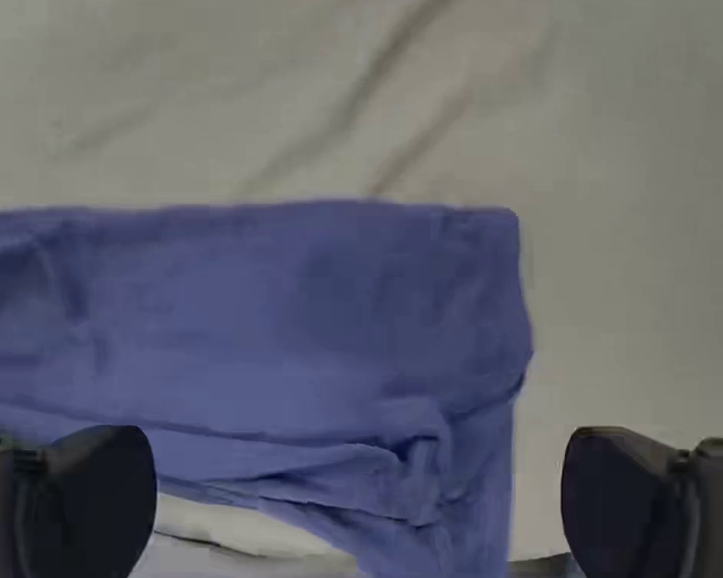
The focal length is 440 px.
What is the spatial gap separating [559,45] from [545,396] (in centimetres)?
28.3

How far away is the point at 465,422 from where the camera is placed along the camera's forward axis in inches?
9.35

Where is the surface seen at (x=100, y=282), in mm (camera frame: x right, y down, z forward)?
(-176, 0, 262)

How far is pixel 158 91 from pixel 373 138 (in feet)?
0.64

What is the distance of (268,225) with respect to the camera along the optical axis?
262 millimetres

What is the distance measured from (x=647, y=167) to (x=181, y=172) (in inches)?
13.35

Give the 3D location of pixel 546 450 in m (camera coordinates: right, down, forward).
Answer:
(0.102, 0.093, 0.222)

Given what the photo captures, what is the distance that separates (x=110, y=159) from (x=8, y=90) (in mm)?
236

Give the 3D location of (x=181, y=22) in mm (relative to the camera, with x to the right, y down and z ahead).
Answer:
(-179, -256, 347)

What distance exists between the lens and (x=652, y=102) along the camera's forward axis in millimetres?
283

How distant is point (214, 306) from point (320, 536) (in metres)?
0.15

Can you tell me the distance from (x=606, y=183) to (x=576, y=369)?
130 millimetres

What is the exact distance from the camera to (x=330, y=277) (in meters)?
0.25

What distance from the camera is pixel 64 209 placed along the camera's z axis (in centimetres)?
28.2

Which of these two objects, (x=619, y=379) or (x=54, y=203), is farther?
(x=54, y=203)

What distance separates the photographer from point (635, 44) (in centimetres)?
30.5

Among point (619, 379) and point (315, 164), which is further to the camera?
point (315, 164)

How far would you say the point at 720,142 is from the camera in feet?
0.88

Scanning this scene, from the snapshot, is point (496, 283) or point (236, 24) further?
point (236, 24)

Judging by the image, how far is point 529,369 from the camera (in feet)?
0.78

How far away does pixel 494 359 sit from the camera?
0.24 metres
